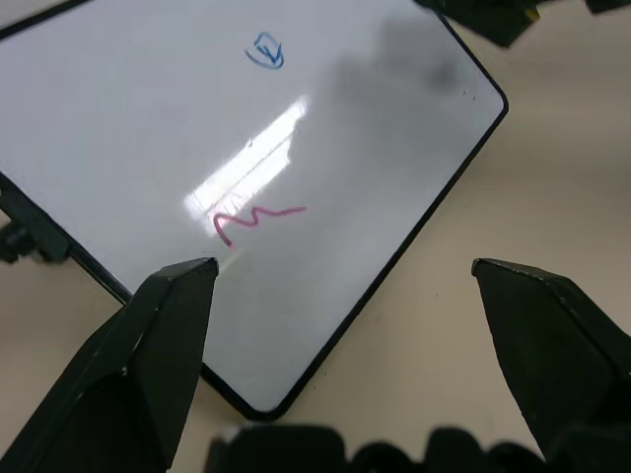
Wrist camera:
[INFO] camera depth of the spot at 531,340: 7.8 cm
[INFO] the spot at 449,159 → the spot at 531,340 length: 19.5 cm
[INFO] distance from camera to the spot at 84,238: 15.7 cm
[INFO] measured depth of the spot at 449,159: 25.3 cm
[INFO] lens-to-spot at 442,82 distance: 26.7 cm
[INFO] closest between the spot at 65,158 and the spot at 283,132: The spot at 65,158
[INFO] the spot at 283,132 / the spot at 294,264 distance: 7.1 cm
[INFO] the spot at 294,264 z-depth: 19.3 cm
